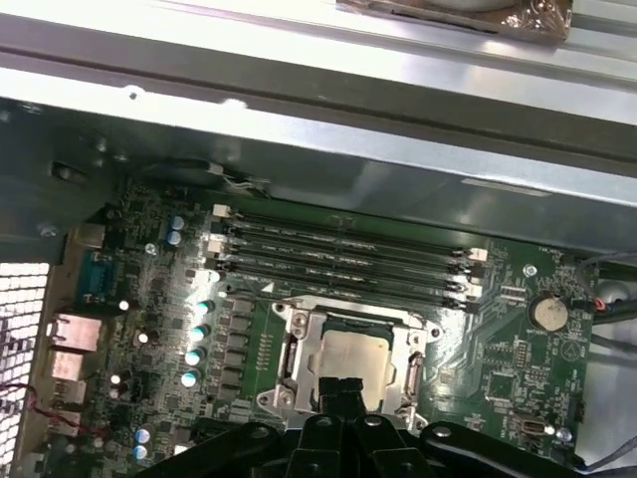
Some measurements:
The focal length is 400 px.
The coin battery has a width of 23 mm.
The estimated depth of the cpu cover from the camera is 228 mm.
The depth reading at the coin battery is 233 mm.
